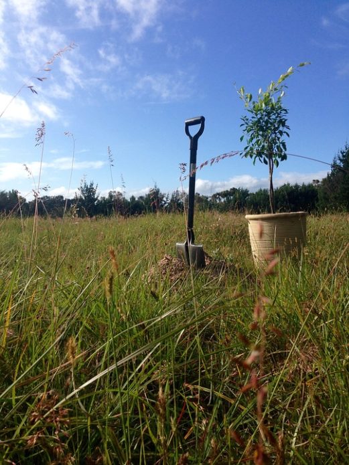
How much distance separates the camera from the pot rim? Tell me briefly.
It's about 3.81 metres away.

Across, is the plant pot at (x=276, y=234) bigger than 0.7 metres? (yes/no)
No

Tell which is farther away: the mound of soil or the plant pot at (x=276, y=234). Tell me briefly.
That would be the plant pot.

Work out how long the pot rim is. Tell me briefly.
About 0.45 metres.

Give the true size of the mound of soil along its longest axis. Tell me briefly.
0.49 metres.

